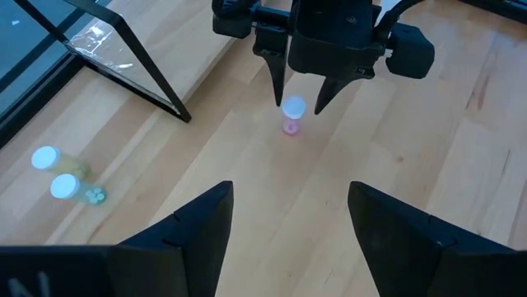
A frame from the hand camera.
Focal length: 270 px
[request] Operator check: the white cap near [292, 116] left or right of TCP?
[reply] Right.
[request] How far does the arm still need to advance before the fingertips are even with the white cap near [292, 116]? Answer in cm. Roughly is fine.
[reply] 20 centimeters.
